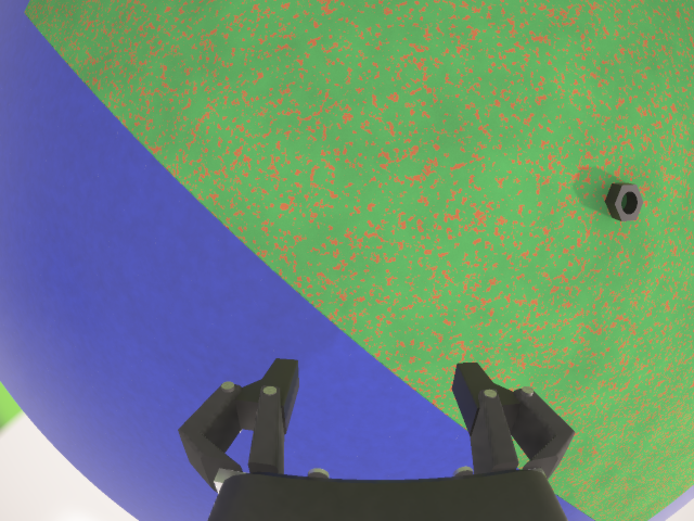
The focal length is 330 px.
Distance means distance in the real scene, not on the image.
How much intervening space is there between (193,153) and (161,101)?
54mm

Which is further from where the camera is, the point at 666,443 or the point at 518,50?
the point at 666,443

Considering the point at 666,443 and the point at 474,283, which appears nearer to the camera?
the point at 474,283

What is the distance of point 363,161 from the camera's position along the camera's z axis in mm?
206

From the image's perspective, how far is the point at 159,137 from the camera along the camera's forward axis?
0.716 feet

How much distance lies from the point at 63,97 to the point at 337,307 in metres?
1.901

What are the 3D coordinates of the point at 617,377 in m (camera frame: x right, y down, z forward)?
(0.253, 0.109, 0.226)

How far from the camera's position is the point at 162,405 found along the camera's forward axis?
5.233 ft

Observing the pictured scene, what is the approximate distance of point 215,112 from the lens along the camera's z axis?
8.18 inches

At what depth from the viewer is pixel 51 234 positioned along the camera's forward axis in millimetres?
1372

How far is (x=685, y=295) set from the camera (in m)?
0.193

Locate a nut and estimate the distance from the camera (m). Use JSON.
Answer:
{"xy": [630, 204], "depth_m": 0.179}

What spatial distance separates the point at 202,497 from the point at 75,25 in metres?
2.762

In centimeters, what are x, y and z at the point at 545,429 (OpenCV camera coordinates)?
(6.3, 5.3, 8.2)

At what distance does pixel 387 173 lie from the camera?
0.677ft

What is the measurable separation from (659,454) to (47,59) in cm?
262.2

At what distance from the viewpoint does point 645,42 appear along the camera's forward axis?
0.466 ft
